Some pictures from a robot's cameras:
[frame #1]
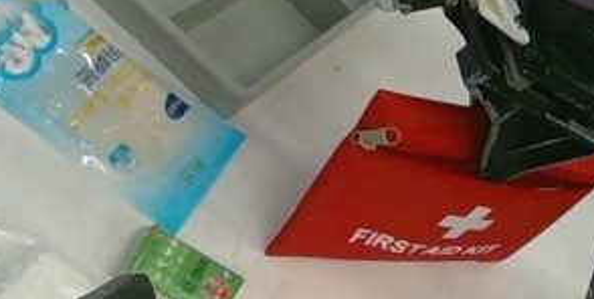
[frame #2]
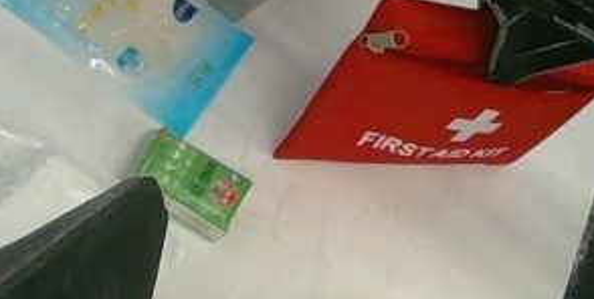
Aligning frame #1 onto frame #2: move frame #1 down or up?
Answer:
up
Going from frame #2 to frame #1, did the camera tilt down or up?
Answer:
up
